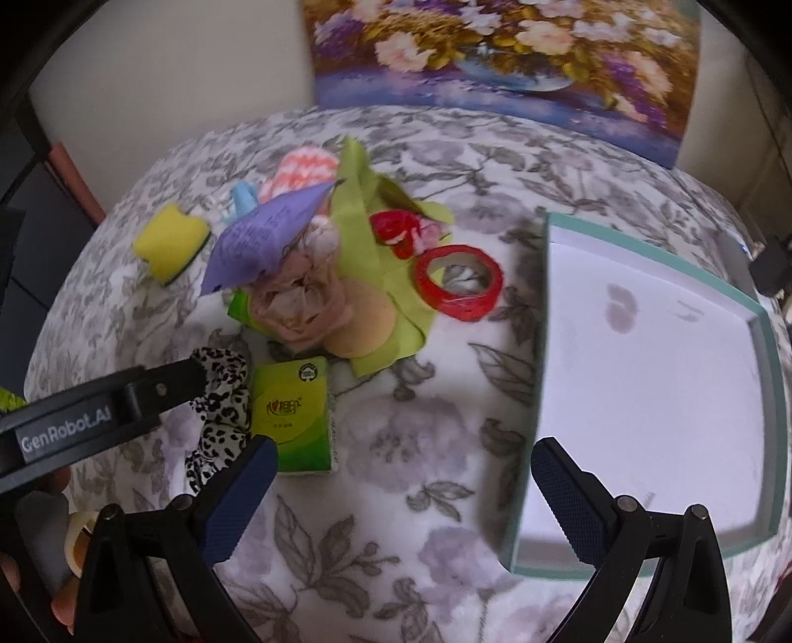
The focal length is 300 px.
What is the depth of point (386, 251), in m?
0.213
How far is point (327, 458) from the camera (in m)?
0.145
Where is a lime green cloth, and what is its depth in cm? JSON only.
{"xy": [367, 193], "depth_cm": 17.0}
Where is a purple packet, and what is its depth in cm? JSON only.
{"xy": [254, 246], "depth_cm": 14.1}
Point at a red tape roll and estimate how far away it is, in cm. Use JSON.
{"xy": [460, 306], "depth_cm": 18.0}
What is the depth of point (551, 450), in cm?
8.9
